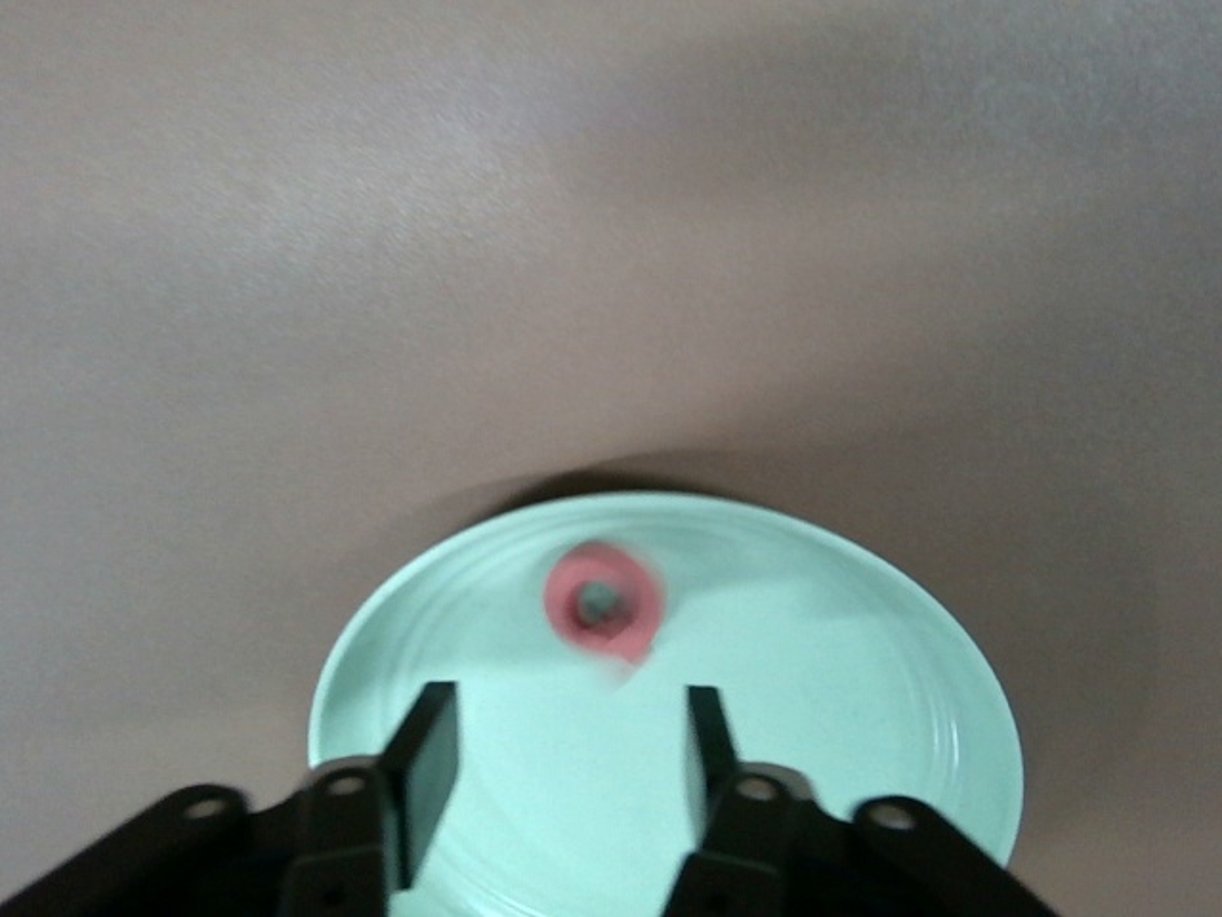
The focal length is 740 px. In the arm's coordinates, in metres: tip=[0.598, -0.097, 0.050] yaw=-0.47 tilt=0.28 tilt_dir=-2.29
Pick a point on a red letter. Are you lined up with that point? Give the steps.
Red letter: pixel (606, 602)
Spot straight below the gripper: (591, 631)
Gap right in the picture ~ 0.004 m
Gap up in the picture ~ 0.006 m
Picture right, in the arm's axes = (cos(yaw), sin(yaw)) = (cos(-0.47), sin(-0.47)) = (0.892, -0.453)
Picture up, in the arm's axes = (-sin(yaw), cos(yaw)) = (0.453, 0.892)
Move = gap right * picture right + gap up * picture up = 0.004 * (0.892, -0.453) + 0.006 * (0.453, 0.892) = (0.006, 0.004) m
New position = tip + move = (0.598, -0.097) + (0.006, 0.004) = (0.604, -0.093) m
Length of the move = sqrt(0.006**2 + 0.004**2) = 0.007 m
Lined up (within 0.02 m)? 0.007 < 0.02, so yes
